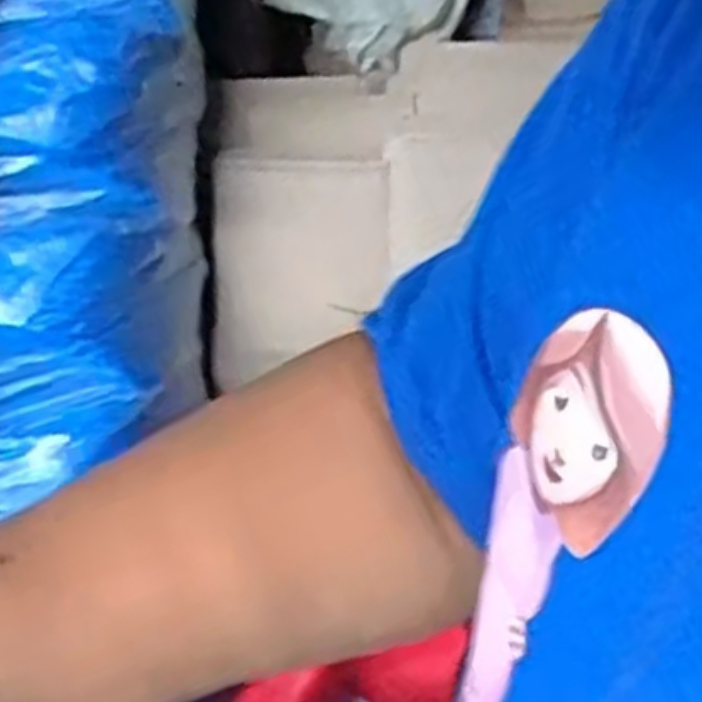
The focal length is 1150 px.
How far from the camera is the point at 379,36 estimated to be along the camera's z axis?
70.5cm

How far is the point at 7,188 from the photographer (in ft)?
1.802

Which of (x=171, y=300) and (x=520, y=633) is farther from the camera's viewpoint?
(x=171, y=300)

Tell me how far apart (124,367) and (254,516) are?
0.273m

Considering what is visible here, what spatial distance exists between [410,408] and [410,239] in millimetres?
381

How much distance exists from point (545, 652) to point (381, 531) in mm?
137

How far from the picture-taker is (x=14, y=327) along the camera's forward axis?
1.894ft

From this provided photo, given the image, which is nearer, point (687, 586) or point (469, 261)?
point (687, 586)

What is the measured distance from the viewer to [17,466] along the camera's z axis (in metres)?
0.600

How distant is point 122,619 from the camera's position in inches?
13.00

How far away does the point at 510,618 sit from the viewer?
0.777 ft

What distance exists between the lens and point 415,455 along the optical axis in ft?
1.157

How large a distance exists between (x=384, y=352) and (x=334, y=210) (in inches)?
13.66

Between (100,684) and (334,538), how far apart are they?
7.6 cm

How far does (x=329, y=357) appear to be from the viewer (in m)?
0.377

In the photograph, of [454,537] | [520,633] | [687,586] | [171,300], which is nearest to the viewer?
[687,586]

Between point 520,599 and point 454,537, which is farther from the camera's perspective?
point 454,537

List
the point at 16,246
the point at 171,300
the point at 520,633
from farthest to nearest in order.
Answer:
the point at 171,300 → the point at 16,246 → the point at 520,633

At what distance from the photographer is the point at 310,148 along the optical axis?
2.303 feet

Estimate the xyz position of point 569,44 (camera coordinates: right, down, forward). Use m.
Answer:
(0.140, -0.196, 0.723)

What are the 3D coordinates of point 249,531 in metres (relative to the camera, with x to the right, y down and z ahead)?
(-0.029, 0.053, 0.343)

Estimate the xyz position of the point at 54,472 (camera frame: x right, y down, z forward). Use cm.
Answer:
(-14.8, 6.0, 59.3)

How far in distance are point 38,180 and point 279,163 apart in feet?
0.587
